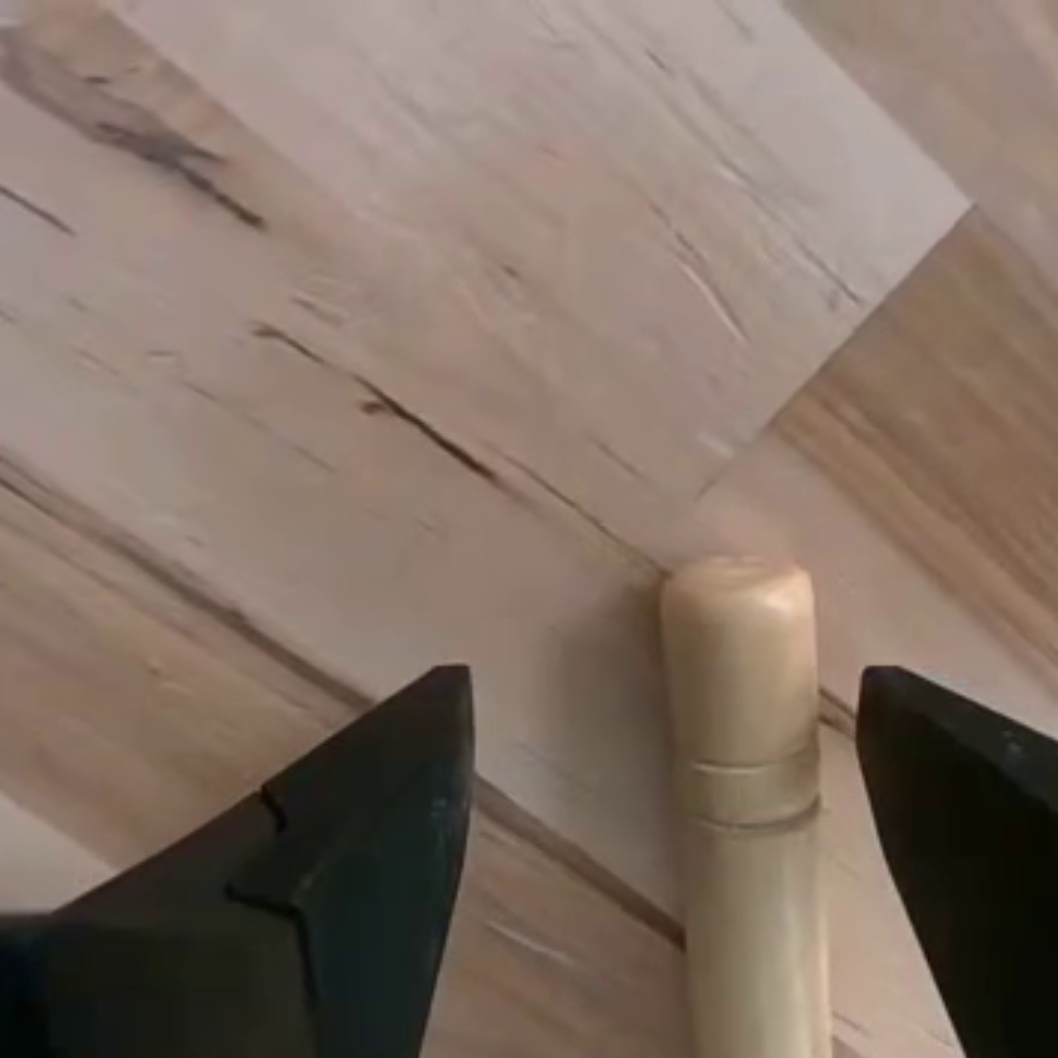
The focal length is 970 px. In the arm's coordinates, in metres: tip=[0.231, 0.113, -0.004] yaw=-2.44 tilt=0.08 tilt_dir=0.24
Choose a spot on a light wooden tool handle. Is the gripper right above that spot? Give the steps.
Light wooden tool handle: pixel (744, 780)
Where the gripper would land: (686, 698)
Offset right in the image ≈ 0.007 m
Offset up in the image ≈ -0.007 m
Image right, in the arm's axes = (cos(yaw), sin(yaw)) = (cos(-2.44), sin(-2.44)) = (-0.764, -0.645)
Image up, in the arm's axes = (-sin(yaw), cos(yaw)) = (0.645, -0.764)
Move = offset right · image right + offset up · image up = 0.007 · (-0.764, -0.645) + (-0.007) · (0.645, -0.764) = (-0.010, 0.001) m
Target = tip + move = (0.231, 0.113) + (-0.010, 0.001) = (0.221, 0.114) m
Length of the move = √((-0.010)² + 0.001²) = 0.010 m
Lined up (within 0.02 m)? 0.010 < 0.02, so yes
